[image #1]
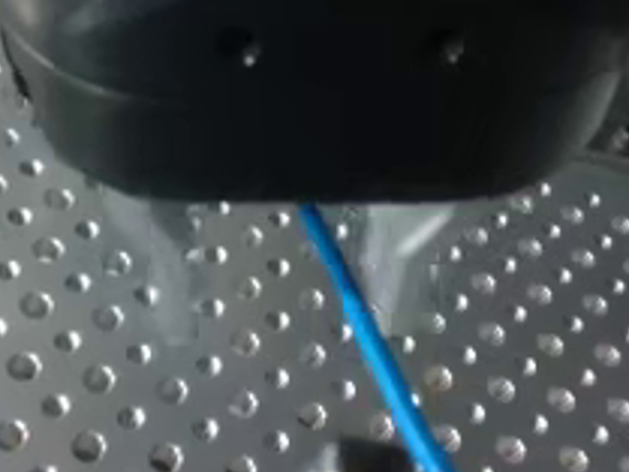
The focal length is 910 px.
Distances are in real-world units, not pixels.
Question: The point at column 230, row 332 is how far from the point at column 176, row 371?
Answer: approx. 22 millimeters

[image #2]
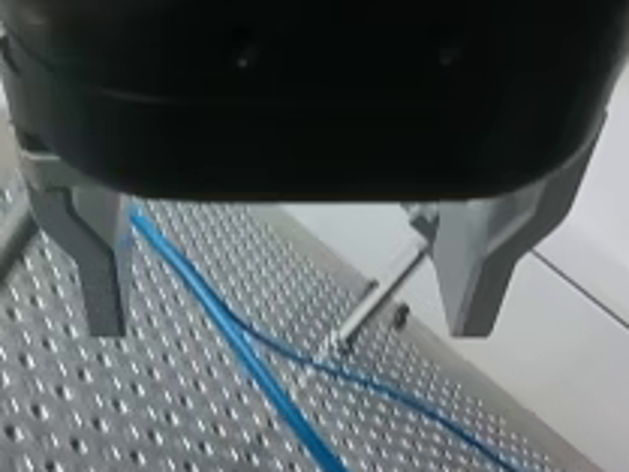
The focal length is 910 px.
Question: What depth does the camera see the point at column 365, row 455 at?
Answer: approx. 496 millimeters

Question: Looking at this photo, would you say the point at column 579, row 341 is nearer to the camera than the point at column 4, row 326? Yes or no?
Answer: no

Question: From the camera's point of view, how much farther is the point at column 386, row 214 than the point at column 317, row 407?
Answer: approx. 726 millimeters

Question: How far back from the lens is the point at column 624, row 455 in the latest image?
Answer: approx. 1198 millimeters

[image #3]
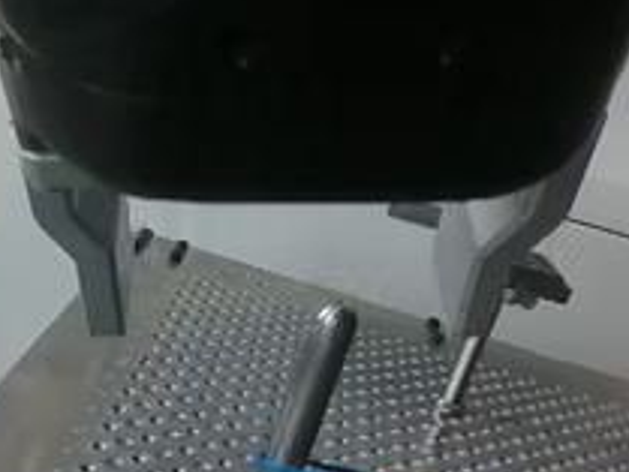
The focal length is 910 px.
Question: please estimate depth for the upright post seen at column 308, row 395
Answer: approx. 243 millimeters

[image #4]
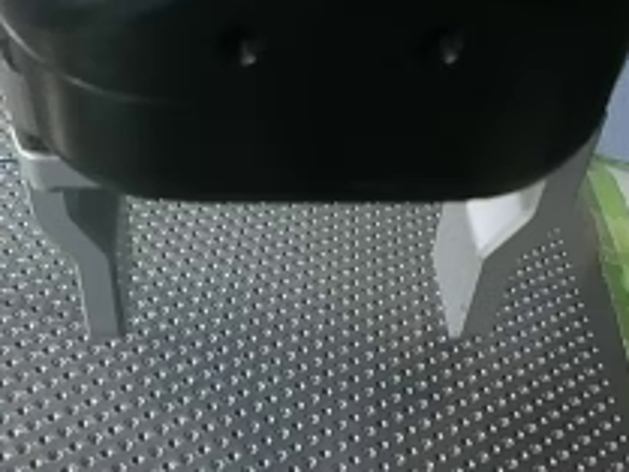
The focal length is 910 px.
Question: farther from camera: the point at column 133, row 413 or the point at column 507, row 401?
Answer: the point at column 507, row 401

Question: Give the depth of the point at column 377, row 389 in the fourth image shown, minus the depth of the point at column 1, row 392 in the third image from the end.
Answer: 335 millimeters

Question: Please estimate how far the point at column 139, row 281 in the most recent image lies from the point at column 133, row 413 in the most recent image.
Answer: approx. 141 millimeters

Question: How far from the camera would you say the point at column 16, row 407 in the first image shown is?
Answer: approx. 226 millimeters

